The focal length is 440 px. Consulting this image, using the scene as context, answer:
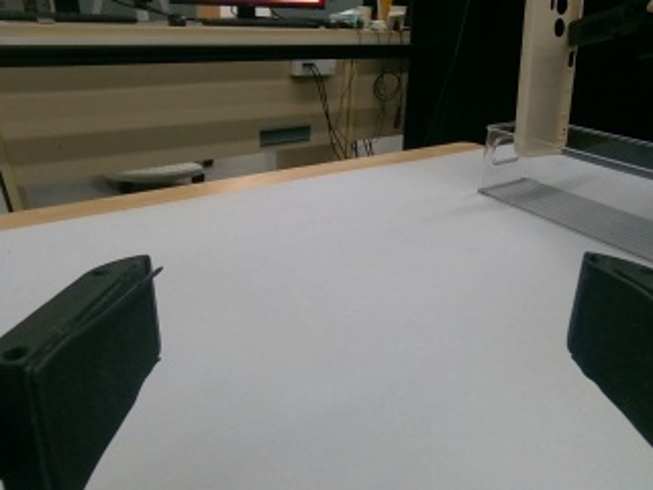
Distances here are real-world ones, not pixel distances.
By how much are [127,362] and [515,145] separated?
463mm

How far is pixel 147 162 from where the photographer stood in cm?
142.8

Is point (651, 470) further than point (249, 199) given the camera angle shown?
No

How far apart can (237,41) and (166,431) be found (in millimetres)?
1345

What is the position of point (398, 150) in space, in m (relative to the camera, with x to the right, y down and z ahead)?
(0.316, -0.417, 1.952)

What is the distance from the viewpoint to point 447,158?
622 mm

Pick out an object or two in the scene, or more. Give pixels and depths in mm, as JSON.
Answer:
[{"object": "case", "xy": [543, 78], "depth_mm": 455}]

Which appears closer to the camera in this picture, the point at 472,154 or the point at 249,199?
the point at 249,199

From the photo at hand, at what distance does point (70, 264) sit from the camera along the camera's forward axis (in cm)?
32.6

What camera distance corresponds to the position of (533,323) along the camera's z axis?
287 millimetres

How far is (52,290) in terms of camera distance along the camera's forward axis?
0.294m

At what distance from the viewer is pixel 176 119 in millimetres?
1413

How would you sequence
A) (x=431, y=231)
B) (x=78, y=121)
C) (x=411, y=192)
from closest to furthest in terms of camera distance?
(x=431, y=231) < (x=411, y=192) < (x=78, y=121)

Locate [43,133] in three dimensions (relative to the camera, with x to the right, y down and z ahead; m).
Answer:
(-0.806, -0.317, 1.233)

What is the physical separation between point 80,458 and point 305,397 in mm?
167

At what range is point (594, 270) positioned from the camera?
8.8 cm

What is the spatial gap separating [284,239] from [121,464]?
223 mm

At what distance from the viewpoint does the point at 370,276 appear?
1.081 feet
